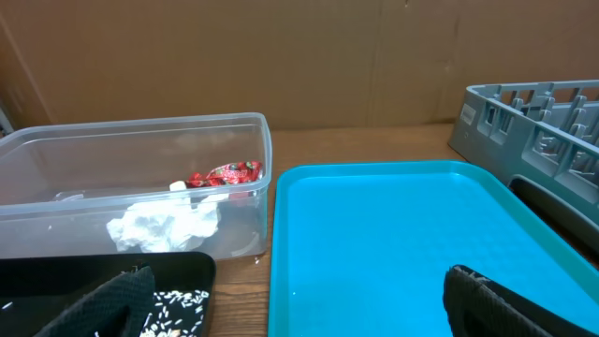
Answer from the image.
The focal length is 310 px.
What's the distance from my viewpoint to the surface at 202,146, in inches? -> 16.8 inches
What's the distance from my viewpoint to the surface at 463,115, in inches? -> 20.3 inches
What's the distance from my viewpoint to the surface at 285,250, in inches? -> 12.9 inches
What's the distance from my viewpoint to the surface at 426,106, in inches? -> 24.1 inches
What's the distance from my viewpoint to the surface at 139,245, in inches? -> 11.4 inches
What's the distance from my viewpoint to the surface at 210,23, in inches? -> 20.4 inches
